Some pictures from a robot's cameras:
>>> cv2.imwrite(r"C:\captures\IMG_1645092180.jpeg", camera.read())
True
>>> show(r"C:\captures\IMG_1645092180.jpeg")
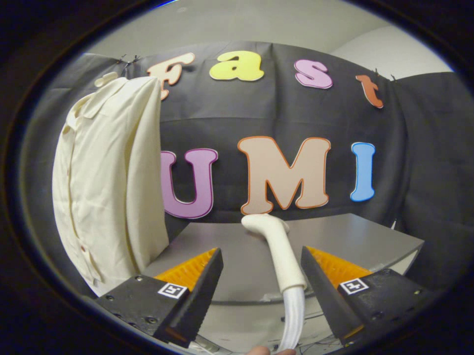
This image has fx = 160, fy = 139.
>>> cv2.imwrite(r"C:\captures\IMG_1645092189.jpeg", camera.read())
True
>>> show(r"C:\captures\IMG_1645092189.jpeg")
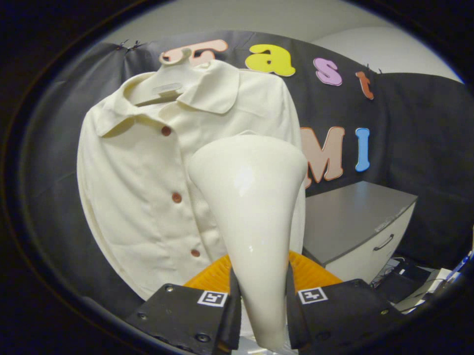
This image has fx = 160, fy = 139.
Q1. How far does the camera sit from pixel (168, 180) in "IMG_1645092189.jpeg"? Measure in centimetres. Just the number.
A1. 20.6

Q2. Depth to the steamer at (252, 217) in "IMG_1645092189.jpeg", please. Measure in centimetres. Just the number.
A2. 10.1

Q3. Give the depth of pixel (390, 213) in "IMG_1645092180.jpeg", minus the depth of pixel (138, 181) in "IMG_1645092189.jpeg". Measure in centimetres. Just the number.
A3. 35.1

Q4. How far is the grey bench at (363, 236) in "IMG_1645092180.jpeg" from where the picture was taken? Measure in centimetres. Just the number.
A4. 25.3

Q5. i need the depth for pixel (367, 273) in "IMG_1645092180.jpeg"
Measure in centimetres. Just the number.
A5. 6.3

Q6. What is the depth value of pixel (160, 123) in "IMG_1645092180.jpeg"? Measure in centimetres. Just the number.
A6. 57.3

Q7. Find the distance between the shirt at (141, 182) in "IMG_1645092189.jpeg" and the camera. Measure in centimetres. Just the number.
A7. 20.1

